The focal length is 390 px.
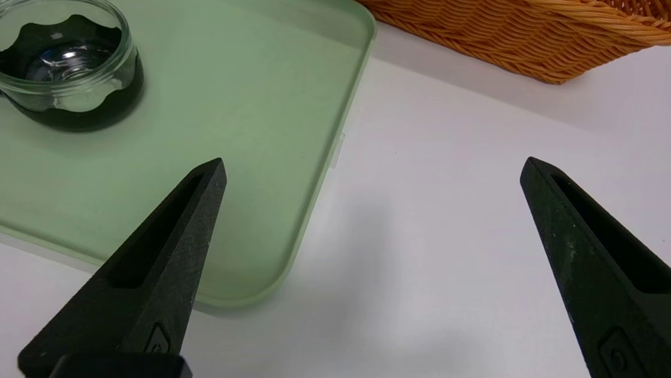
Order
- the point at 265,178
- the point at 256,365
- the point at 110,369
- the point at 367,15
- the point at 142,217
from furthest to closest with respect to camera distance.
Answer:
the point at 367,15 > the point at 265,178 > the point at 142,217 > the point at 256,365 > the point at 110,369

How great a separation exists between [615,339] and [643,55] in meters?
0.43

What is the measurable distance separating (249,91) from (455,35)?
181 mm

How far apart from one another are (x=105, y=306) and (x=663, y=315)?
95 millimetres

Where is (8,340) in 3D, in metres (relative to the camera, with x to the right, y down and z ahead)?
(-0.158, 0.073, 0.187)

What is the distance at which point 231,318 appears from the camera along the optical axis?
208 millimetres

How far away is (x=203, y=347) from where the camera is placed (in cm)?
19.9

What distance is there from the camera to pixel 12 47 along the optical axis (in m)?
0.22

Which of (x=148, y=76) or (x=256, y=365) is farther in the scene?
(x=148, y=76)

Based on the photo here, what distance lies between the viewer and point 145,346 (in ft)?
0.22

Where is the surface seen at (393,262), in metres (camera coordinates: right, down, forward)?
(0.035, 0.045, 0.237)

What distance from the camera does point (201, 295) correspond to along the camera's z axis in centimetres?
20.9

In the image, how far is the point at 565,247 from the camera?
91mm

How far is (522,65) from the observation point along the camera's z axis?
32.7 centimetres

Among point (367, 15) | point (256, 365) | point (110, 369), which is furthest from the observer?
point (367, 15)

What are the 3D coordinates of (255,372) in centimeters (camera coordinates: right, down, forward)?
(-4.1, 9.4, 19.7)

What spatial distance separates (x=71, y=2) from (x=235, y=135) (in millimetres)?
123

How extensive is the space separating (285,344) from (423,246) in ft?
0.34

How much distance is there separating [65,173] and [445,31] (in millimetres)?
299

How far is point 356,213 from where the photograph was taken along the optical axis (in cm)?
24.9

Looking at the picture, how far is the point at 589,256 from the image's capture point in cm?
8.1

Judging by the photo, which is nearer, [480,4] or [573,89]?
[480,4]
